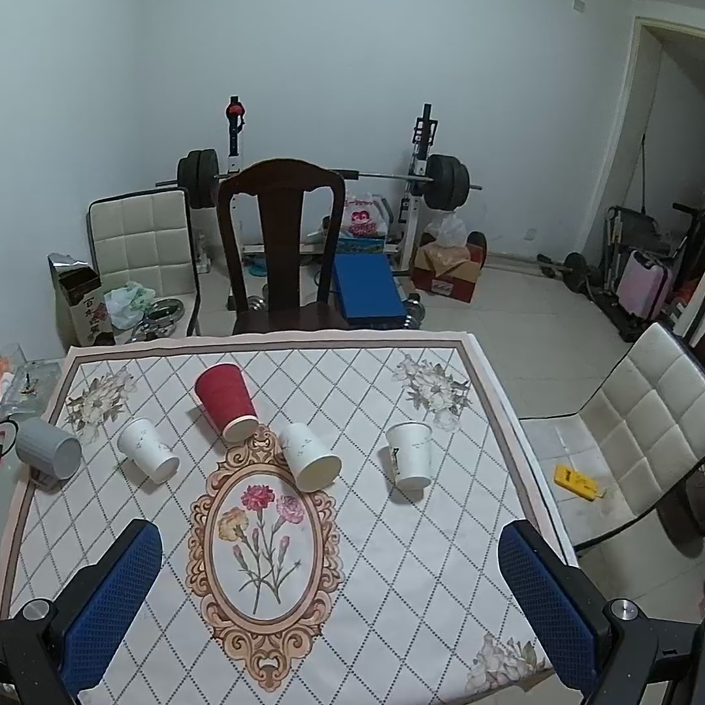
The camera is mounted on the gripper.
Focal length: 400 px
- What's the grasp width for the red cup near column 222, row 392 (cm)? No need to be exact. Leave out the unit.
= 8
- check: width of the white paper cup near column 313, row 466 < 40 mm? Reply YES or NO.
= NO
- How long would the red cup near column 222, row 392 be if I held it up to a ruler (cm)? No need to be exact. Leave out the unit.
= 13
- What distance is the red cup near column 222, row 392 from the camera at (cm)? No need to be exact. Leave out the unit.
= 63
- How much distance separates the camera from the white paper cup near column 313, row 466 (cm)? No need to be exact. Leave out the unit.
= 56
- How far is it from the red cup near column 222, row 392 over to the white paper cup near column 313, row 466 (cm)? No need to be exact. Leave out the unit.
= 19
